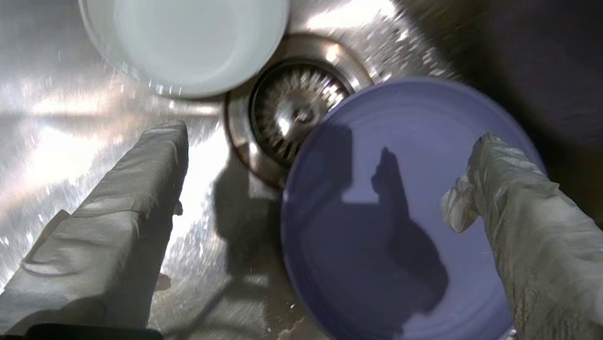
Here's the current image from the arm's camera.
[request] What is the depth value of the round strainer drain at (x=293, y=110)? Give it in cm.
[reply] 29.7 centimetres
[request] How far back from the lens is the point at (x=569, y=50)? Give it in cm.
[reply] 25.4 centimetres
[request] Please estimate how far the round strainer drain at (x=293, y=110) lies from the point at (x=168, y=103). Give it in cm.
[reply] 8.8 centimetres
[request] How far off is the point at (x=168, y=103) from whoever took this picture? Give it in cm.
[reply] 28.0 centimetres
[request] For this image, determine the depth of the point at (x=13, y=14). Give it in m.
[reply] 0.258 metres
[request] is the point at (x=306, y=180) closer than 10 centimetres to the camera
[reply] No
